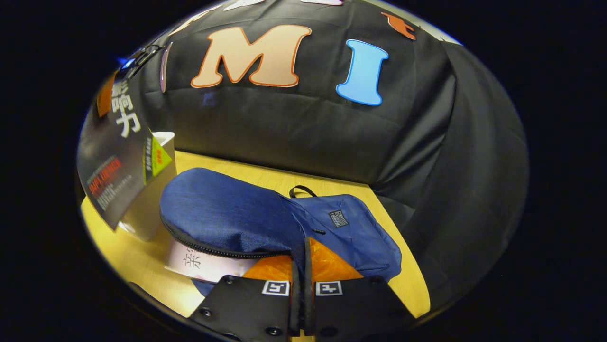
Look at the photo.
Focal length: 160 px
In camera coordinates, the surface at [415, 118] has a depth of 449 millimetres.
The surface at [362, 225] lies at roughly 264 millimetres from the camera.
Between the surface at [284, 105] and the surface at [300, 268], the object deeper in the scene is the surface at [284, 105].
Measured in 3D, the distance from the surface at [300, 268] to the surface at [298, 124] is 460 millimetres.
The camera sees the surface at [203, 136] at a depth of 469 millimetres.
The surface at [298, 124] has a depth from the camera of 470 millimetres.
